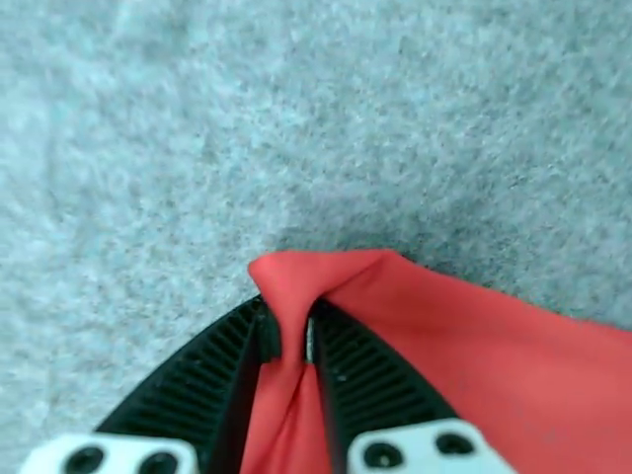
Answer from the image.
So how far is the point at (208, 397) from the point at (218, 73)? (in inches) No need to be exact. 3
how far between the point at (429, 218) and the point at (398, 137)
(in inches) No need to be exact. 1
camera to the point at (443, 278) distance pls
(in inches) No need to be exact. 5
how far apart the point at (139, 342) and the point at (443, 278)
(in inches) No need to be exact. 3
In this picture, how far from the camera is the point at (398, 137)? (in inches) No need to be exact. 4
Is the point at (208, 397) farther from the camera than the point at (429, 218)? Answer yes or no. No.
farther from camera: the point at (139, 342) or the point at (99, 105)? point at (139, 342)
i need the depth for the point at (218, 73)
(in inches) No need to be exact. 4
